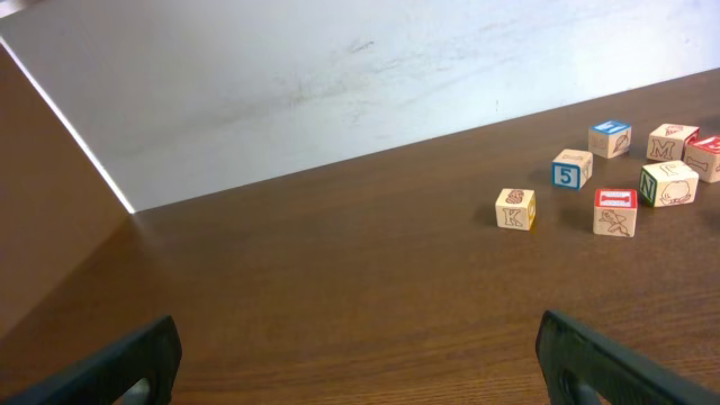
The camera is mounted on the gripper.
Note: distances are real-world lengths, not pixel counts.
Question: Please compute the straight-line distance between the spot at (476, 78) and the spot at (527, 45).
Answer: 8.1cm

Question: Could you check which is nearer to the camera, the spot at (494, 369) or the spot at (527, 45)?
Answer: the spot at (494, 369)

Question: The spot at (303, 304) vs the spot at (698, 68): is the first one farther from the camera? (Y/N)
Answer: N

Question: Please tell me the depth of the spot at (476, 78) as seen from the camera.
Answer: 55.4cm

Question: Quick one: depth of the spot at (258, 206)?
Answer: 57.9cm

